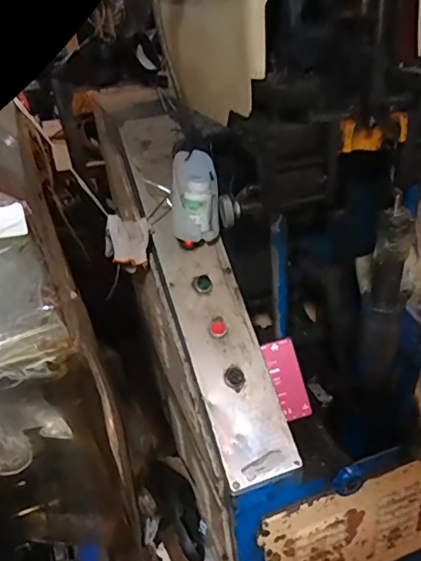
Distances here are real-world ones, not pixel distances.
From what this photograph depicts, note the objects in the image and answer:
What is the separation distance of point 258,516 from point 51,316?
0.55m

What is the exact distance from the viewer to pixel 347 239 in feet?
3.91

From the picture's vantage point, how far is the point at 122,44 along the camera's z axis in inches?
65.98

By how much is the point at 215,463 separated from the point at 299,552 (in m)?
0.26

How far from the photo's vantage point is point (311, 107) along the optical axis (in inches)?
28.75

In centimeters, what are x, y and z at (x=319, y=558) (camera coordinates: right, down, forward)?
(20.6, 52.9, 92.4)

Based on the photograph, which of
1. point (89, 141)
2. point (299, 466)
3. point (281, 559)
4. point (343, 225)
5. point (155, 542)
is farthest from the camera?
point (89, 141)

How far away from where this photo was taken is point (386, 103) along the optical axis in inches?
29.54

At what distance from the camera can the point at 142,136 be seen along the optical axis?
1016 millimetres

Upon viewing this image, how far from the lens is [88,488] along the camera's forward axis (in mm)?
859

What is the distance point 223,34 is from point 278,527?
0.83 meters

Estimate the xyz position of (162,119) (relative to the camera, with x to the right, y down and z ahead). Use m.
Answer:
(-0.095, -0.326, 1.044)

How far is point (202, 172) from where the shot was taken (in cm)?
91.5

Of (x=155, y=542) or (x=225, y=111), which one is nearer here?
(x=225, y=111)

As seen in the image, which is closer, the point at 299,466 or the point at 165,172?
the point at 299,466

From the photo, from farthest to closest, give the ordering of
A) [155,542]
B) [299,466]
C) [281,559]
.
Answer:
[155,542], [281,559], [299,466]

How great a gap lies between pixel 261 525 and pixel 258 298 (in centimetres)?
56.3

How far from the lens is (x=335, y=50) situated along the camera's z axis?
76.7 centimetres

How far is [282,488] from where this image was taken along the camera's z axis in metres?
0.83

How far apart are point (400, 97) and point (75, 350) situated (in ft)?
1.98

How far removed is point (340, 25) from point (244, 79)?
162 millimetres

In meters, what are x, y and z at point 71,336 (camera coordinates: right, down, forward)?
(-0.131, 0.053, 0.489)
